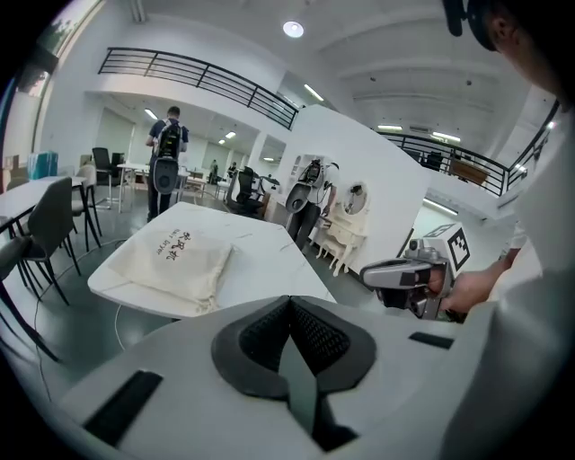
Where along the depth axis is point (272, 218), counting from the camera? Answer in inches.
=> 128.6 in
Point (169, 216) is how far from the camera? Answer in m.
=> 0.516 m
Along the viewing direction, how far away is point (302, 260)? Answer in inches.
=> 24.6 in
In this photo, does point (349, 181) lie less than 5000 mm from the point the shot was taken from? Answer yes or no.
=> yes
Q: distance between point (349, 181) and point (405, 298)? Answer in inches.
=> 107.9 in
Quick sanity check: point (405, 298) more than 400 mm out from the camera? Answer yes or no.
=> no
